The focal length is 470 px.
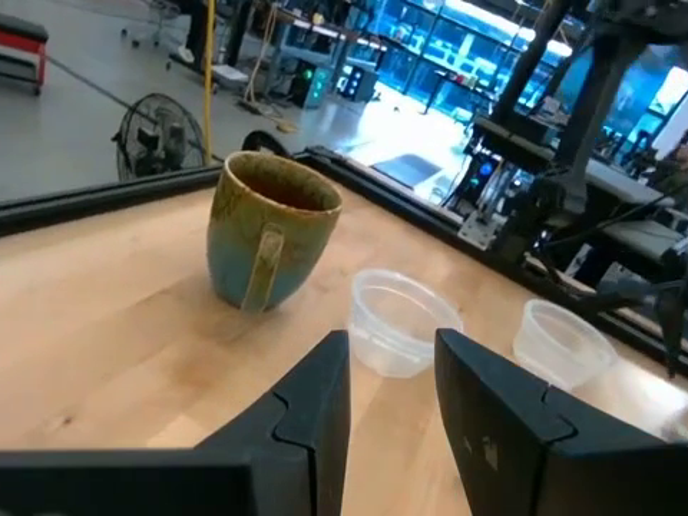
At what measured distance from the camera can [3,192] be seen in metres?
1.733

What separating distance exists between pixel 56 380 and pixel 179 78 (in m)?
4.218

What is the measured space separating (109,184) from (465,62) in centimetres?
442.8

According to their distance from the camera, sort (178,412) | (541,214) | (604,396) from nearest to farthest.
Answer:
(178,412) < (604,396) < (541,214)

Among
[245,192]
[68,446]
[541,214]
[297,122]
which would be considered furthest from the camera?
[297,122]

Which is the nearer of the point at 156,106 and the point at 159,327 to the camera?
the point at 159,327

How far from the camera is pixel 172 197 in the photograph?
1.680ft

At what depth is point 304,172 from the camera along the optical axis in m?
0.412

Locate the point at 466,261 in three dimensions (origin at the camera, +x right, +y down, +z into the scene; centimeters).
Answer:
(18.6, 0.6, 70.4)

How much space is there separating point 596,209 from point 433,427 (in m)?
0.959

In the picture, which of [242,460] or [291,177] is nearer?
[242,460]

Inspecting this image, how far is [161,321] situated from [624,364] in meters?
0.591

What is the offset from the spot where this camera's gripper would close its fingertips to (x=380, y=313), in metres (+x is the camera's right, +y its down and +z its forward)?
(0.025, 0.034, 0.344)

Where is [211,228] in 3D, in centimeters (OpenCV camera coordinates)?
(-10.5, -2.3, 37.0)

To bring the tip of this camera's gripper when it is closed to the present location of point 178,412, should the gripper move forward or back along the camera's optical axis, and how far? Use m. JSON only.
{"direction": "forward", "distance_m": 0.176}

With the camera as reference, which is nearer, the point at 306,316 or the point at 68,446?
the point at 68,446

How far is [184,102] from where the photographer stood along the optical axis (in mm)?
3462

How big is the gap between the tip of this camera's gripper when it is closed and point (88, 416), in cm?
22.8

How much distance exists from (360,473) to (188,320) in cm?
17.0

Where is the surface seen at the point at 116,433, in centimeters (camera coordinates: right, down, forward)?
(-12.7, 9.8, 25.8)

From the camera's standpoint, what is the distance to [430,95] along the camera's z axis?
444.6 centimetres

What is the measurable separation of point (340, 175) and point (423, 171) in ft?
10.255

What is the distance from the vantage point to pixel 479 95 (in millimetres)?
4313

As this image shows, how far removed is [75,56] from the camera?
340.1cm

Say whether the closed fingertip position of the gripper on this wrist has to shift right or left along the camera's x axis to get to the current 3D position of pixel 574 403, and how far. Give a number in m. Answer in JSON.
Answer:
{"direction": "right", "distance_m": 0.024}

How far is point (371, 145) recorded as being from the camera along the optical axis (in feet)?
12.701

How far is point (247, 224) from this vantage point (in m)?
0.338
